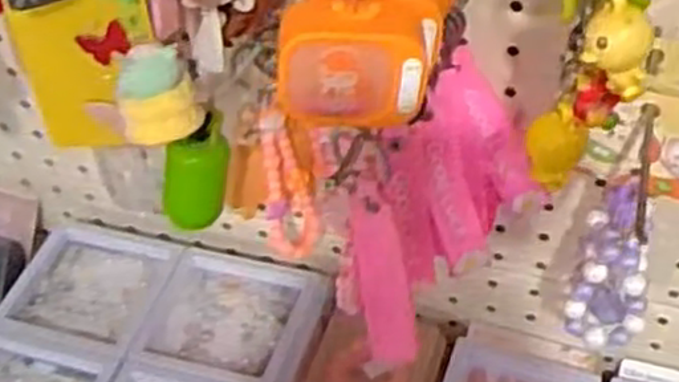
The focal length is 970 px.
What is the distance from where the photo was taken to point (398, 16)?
0.320 metres

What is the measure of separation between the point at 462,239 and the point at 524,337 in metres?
0.170

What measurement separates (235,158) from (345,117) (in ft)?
0.566

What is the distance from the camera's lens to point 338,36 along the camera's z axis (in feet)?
1.020

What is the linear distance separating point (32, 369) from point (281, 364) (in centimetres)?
14.5

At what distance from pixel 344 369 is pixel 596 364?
0.154 meters

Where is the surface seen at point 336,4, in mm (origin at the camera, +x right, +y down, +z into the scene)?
(-1, -58, 308)

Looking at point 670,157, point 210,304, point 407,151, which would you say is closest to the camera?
point 670,157

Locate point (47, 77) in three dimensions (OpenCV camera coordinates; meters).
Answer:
(-0.134, -0.052, 0.452)

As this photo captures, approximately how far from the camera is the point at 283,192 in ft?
1.682

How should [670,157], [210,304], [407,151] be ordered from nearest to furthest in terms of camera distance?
[670,157] < [407,151] < [210,304]

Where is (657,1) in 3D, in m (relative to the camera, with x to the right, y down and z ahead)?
(0.134, -0.080, 0.409)

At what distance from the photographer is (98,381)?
0.545m

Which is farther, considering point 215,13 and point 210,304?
point 210,304

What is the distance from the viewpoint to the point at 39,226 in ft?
2.174

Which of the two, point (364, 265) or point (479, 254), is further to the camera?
point (479, 254)

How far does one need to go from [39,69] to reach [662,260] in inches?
12.90

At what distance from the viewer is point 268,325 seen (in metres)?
0.577

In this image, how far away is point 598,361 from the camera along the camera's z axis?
1.932ft

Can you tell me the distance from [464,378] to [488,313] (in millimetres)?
45

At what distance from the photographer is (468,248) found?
0.457m

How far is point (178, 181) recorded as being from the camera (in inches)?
16.56
